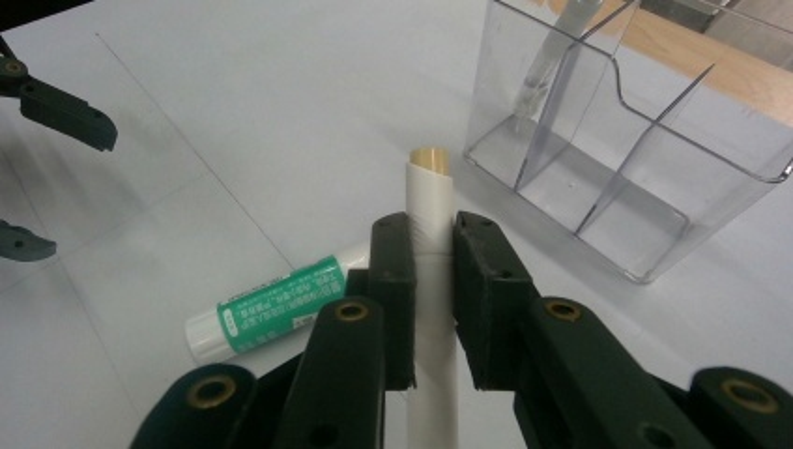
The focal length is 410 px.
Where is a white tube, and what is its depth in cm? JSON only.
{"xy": [275, 307], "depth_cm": 17.7}
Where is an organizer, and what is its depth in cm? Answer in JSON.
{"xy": [642, 144], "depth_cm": 15.7}
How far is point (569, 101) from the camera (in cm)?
17.0
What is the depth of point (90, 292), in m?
0.209
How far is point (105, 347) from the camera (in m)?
0.193
